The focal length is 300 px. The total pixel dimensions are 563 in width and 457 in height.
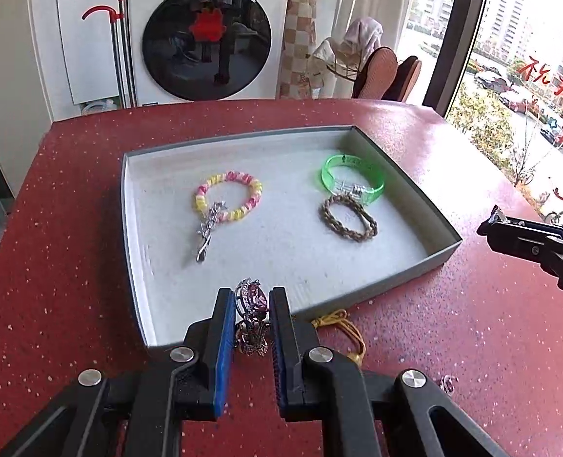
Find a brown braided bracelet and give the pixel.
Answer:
(348, 218)

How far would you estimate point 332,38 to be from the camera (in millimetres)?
958

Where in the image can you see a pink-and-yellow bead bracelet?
(229, 197)

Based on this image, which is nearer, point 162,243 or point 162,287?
point 162,287

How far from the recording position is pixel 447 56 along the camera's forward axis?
0.846 meters

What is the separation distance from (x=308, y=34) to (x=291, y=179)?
1.115 meters

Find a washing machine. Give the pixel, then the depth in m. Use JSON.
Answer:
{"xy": [208, 28], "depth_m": 0.899}

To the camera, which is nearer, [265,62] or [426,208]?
[426,208]

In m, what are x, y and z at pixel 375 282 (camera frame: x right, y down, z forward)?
(0.070, 0.040, 0.215)

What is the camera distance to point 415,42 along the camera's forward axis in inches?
51.44

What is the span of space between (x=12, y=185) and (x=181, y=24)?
84.4cm

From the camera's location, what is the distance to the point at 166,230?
260 millimetres

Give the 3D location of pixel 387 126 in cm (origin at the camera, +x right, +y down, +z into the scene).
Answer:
(18.5, -17.3, 47.6)

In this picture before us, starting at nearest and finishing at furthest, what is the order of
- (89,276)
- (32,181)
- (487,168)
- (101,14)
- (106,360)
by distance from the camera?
(106,360) < (89,276) < (32,181) < (487,168) < (101,14)

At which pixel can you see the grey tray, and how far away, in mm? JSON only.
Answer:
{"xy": [430, 223], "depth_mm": 296}

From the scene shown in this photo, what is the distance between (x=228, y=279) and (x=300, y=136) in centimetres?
20.6

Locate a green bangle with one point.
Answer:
(353,179)

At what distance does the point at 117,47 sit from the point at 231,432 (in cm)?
95.6

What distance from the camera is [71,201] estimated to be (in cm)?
27.0

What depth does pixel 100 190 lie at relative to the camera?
28.6cm

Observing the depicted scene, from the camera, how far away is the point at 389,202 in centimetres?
33.1

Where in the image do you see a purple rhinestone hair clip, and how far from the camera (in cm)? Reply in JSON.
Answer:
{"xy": [252, 308], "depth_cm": 11.9}

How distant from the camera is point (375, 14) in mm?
919
